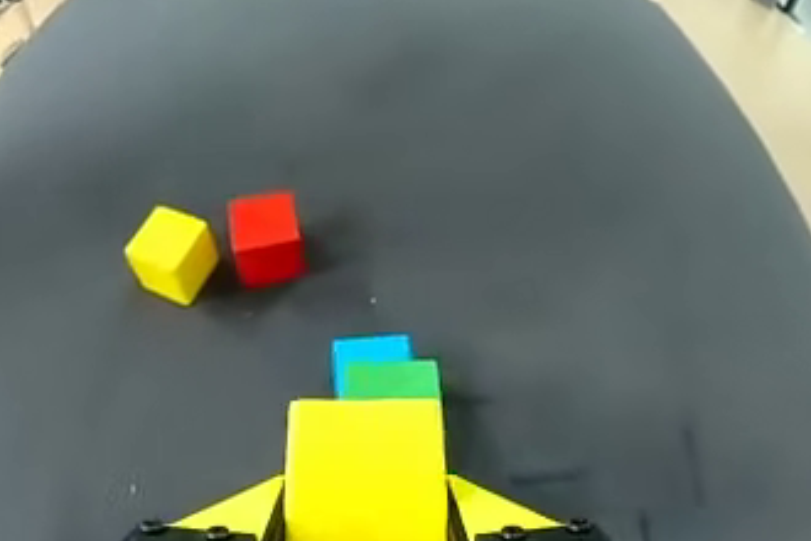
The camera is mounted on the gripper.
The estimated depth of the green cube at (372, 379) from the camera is 6 inches.
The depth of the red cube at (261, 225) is 9 inches.
